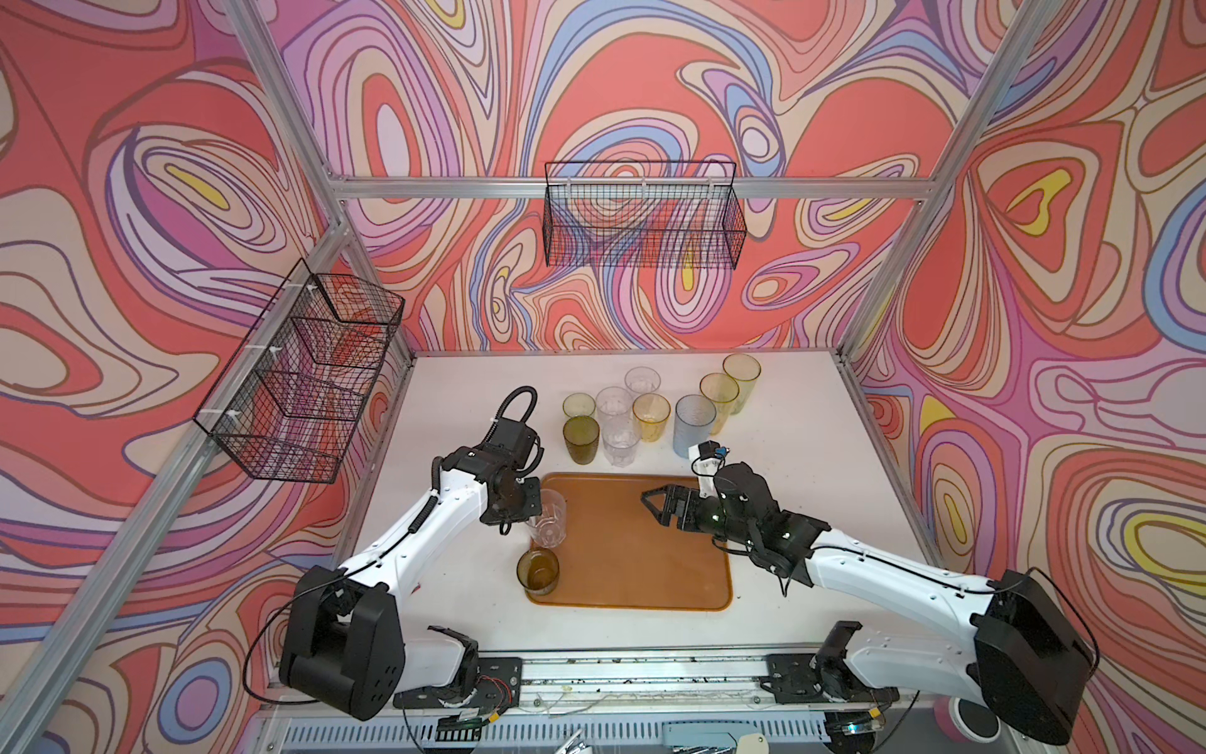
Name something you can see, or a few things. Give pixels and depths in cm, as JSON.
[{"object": "clear glass back", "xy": [640, 379], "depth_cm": 112.5}, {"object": "pale green glass", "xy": [575, 404], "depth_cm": 103.8}, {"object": "tall yellow glass", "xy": [722, 389], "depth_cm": 104.3}]
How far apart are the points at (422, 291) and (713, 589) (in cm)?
92.7
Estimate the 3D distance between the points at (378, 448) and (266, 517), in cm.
34.0
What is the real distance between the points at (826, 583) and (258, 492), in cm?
85.7
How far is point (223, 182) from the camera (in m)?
0.68
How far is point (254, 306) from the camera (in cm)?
72.6
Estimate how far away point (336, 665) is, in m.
0.42
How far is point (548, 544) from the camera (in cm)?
87.9
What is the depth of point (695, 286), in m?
1.12
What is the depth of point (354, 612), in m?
0.41
